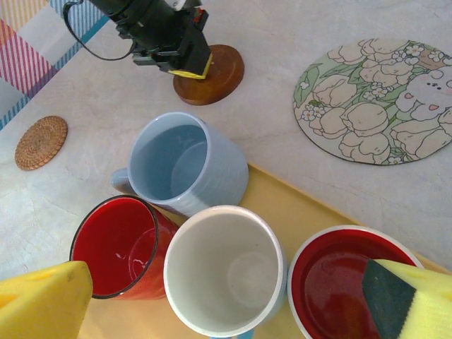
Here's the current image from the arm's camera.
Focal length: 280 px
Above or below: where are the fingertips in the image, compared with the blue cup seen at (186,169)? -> Below.
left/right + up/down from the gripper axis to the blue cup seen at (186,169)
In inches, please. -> 2 in left, then 3 in down.
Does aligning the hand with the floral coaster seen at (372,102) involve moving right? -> Yes.
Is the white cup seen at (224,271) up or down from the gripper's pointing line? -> Down.
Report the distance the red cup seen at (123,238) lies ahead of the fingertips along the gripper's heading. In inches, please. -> 7 in.
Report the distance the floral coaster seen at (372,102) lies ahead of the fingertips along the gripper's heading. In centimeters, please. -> 25 cm.
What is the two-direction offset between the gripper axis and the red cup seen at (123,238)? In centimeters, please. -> 11 cm left, then 12 cm down.
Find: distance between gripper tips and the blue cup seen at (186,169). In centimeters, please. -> 25 cm.
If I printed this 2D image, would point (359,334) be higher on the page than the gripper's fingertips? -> No.
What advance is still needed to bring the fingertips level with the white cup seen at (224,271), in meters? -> 0.13 m.
